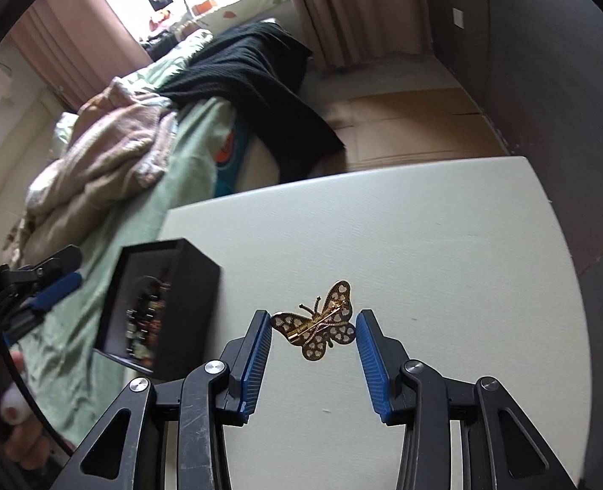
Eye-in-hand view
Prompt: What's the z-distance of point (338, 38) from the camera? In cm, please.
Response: Estimated at 105.0cm.

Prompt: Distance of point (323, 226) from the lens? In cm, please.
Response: Around 22.9cm.

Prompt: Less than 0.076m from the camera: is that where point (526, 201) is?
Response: no

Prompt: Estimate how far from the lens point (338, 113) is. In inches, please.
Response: Estimated at 41.1in.

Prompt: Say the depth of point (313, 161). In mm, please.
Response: The depth is 875mm.

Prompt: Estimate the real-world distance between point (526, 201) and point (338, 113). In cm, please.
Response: 103.5cm or so.

